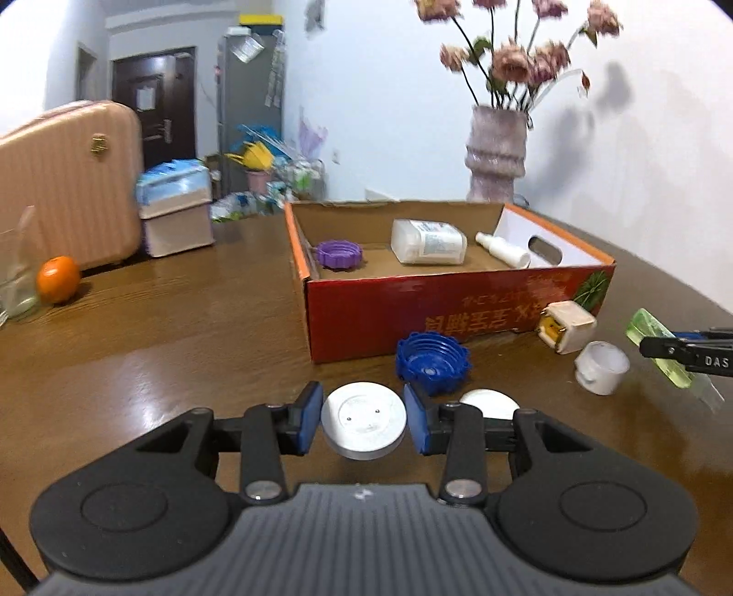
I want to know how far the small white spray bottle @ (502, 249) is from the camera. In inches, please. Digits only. 17.3
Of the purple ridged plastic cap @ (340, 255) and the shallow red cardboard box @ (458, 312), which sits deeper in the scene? purple ridged plastic cap
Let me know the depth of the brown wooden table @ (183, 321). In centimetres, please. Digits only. 29.2
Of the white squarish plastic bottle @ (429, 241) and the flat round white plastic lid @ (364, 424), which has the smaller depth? flat round white plastic lid
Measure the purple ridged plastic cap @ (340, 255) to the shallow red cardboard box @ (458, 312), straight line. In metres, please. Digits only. 0.173
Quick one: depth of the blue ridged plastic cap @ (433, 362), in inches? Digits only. 9.1
